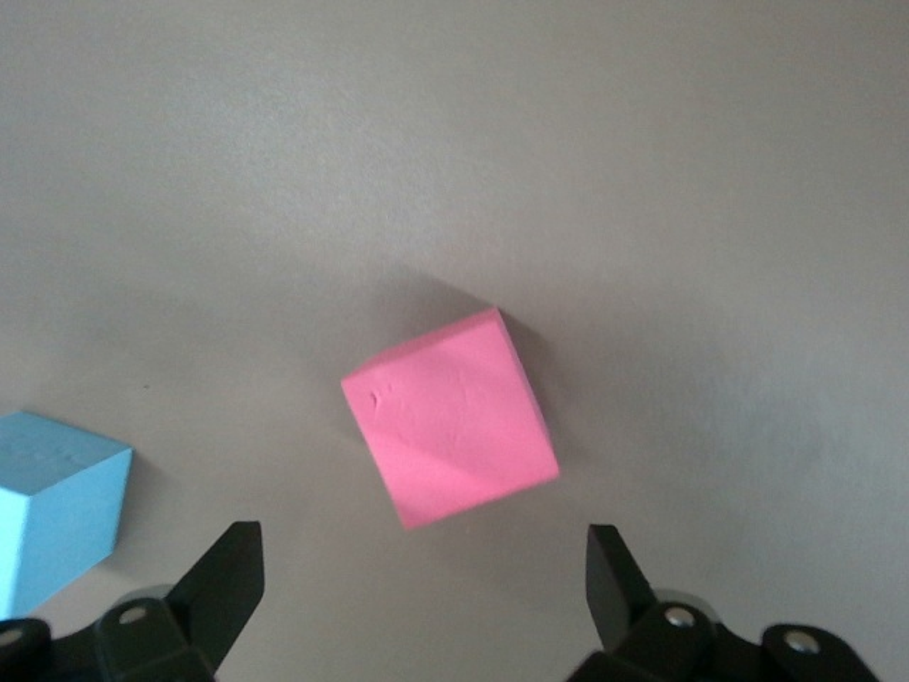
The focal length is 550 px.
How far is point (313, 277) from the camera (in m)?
0.248
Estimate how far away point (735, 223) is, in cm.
23.3
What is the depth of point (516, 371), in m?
0.191
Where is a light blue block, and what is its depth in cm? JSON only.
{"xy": [64, 475], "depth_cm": 22.8}
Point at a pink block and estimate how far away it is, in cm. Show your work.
Location: (443, 404)
Edge pixels: (373, 453), (530, 390)
Apparent size = √((530 − 373)² + (453 − 390)²) = 169 px
Physical size ≈ 6.0 cm
Distance from the camera = focal length × physical size / apparent size = 550 × 6.0 / 169 = 19.5 cm
